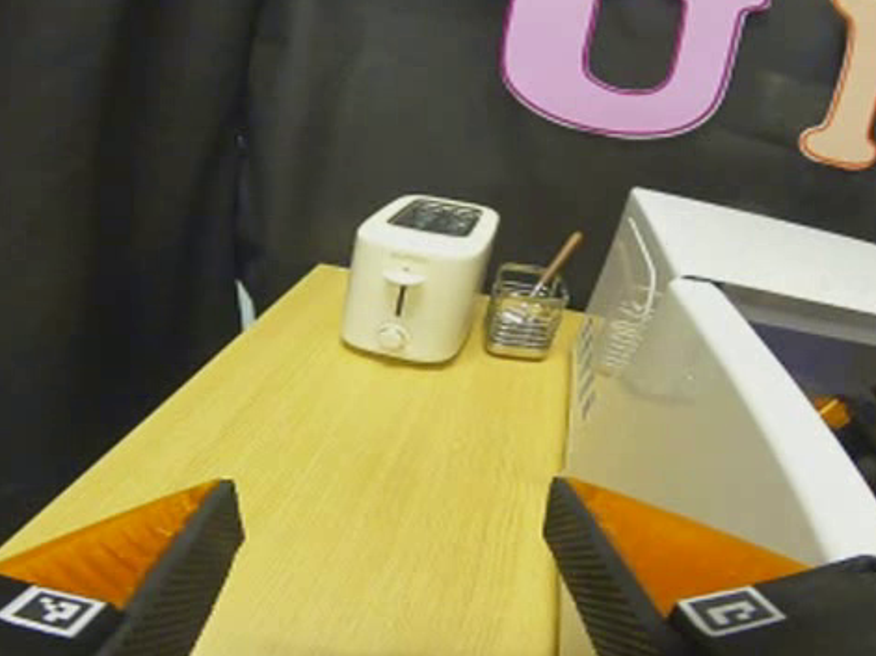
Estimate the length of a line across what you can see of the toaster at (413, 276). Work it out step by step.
Real size ≈ 12.4 cm
Opposite edges: (350, 262), (478, 291)
Apparent size = √((478 − 350)² + (291 − 262)²) = 131 px
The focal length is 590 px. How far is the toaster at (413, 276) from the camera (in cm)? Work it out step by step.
Distance from the camera = focal length × real size / apparent size = 590 × 12.4 / 131 = 55.8 cm
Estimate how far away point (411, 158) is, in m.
0.732
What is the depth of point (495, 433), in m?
0.485
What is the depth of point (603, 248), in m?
0.708
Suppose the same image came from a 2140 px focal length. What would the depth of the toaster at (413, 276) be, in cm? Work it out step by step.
Distance from the camera = focal length × real size / apparent size = 2140 × 12.4 / 131 = 202.6 cm
